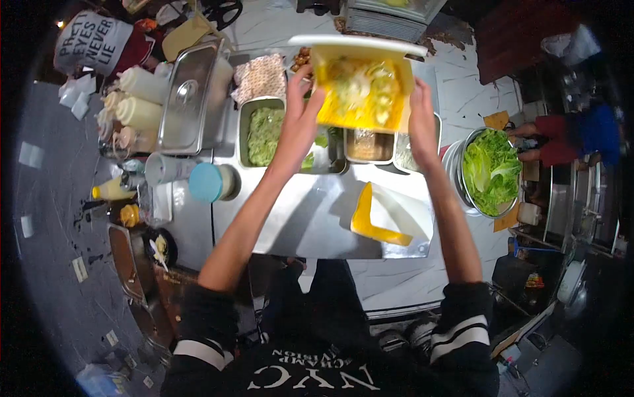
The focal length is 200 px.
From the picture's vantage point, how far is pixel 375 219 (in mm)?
401

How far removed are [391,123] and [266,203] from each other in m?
0.25

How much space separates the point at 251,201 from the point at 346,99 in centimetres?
22.0

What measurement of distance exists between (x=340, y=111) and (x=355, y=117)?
0.086 feet

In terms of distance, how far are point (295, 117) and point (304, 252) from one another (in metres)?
0.42

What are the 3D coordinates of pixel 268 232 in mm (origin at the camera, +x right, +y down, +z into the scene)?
(-166, 120, 591)

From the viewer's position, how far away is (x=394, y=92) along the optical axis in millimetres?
312

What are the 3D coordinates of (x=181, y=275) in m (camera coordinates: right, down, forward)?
(-0.518, 0.302, 0.562)

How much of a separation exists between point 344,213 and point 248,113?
38.3 cm

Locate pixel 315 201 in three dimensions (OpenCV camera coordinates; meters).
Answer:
(-0.021, 0.024, 0.564)

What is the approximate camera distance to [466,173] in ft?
1.59

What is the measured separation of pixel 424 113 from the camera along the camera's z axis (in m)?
0.27

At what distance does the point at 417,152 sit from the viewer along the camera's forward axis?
28.7 cm

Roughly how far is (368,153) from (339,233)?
0.795 ft

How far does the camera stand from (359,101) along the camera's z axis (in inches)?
12.29

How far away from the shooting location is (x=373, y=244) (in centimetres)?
60.4

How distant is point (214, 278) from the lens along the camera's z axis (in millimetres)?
245

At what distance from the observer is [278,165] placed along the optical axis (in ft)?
0.84
